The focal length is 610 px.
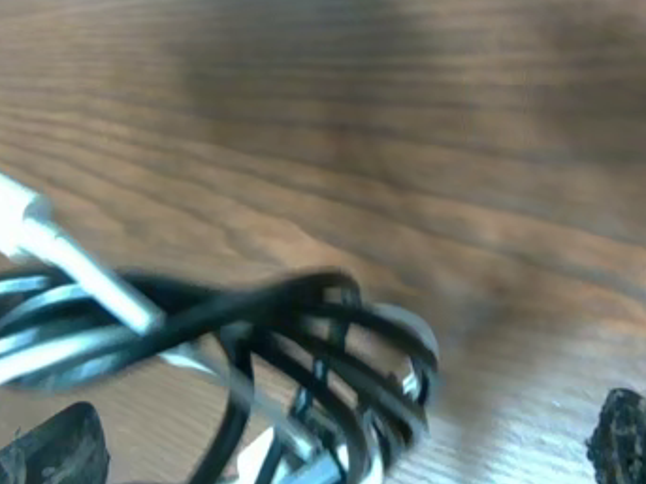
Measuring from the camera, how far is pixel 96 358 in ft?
0.358

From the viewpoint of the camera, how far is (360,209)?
0.241 m

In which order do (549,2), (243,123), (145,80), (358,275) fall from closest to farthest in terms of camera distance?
(549,2) → (358,275) → (243,123) → (145,80)

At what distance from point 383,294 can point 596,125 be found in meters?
0.094

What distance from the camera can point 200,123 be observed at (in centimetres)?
30.8

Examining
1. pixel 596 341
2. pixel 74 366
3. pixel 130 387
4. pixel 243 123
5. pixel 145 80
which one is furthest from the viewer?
pixel 145 80

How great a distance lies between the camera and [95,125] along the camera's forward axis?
14.46 inches

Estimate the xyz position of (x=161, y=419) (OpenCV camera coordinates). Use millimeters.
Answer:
(-78, 85, 295)

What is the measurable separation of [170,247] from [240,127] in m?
0.071

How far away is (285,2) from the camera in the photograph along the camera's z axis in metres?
0.282

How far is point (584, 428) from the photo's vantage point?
0.181 metres

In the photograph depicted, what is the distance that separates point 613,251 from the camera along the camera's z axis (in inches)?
7.18

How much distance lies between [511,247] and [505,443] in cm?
6.3

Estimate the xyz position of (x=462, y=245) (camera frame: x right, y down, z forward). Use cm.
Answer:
(4.9, 0.1, 21.3)

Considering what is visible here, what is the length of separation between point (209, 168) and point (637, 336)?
20.2 cm

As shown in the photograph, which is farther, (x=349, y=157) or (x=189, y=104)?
(x=189, y=104)

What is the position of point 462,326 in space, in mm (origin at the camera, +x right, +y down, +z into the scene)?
(48, 29, 209)

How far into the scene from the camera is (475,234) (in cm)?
21.0

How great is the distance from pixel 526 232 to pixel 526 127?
0.118 ft

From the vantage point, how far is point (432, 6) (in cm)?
23.4

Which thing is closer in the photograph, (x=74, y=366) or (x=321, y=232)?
(x=74, y=366)

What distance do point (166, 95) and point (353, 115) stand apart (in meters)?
0.127

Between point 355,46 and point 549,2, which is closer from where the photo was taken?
point 549,2
